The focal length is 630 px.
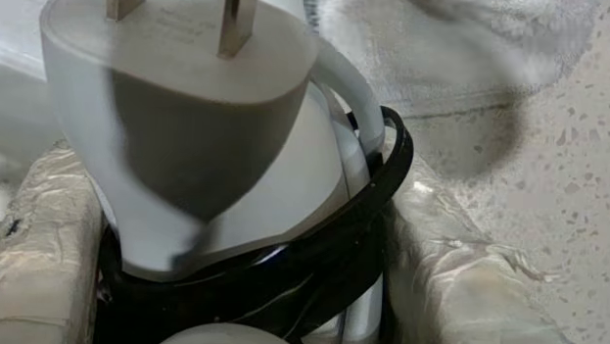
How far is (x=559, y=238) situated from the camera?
30.9cm

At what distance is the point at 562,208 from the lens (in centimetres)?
30.5

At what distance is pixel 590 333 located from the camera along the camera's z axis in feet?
1.067

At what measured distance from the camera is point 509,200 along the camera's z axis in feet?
0.982

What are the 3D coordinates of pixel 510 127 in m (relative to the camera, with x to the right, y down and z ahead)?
(0.085, -0.019, 0.290)

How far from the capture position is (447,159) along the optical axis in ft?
0.948

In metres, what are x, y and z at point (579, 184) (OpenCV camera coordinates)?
(0.117, 0.006, 0.303)

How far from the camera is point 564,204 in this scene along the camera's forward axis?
0.305 m

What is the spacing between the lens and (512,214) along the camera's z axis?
0.989ft

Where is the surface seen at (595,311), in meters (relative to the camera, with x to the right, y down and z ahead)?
(0.132, 0.065, 0.322)

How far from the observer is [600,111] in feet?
0.967

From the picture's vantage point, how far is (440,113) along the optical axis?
278 millimetres
